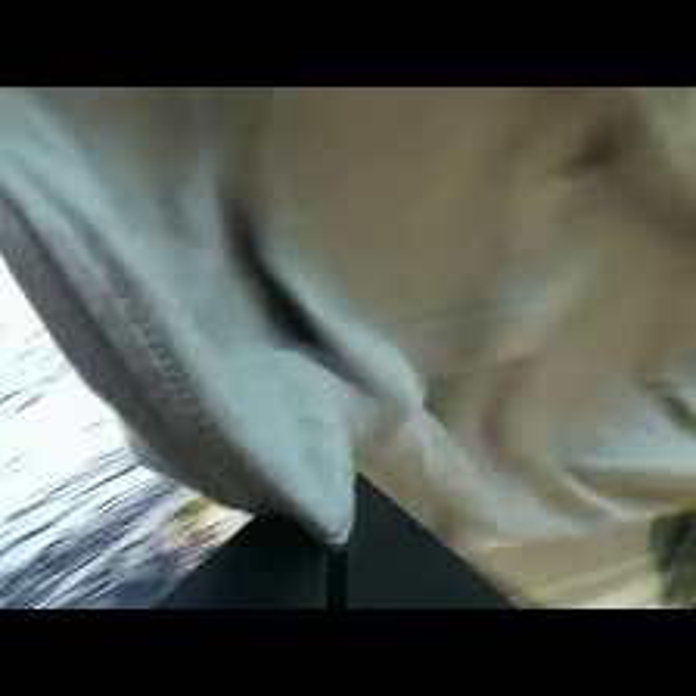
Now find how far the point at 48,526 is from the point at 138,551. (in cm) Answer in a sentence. The direct distance between the point at 138,551 and the point at 48,526 works out to 3.6 cm.
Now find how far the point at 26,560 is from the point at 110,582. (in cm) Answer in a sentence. The direct distance between the point at 110,582 and the point at 26,560 works out to 3.2 cm.
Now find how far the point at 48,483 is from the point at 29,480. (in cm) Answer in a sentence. The direct distance between the point at 29,480 and the point at 48,483 works out to 0.6 cm.
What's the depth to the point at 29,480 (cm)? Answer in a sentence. Along the camera's viewing axis, the point at 29,480 is 23.4 cm out.
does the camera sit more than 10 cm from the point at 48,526 yes
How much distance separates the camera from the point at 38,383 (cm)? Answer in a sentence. The point at 38,383 sits 22.5 cm from the camera.
